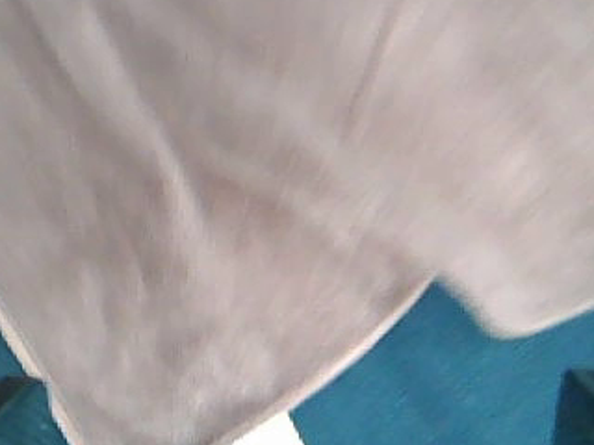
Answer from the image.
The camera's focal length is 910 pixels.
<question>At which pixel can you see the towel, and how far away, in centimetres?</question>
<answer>(231, 108), 41.6 centimetres</answer>
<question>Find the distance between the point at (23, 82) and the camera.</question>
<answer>Roughly 40.1 centimetres from the viewpoint.</answer>
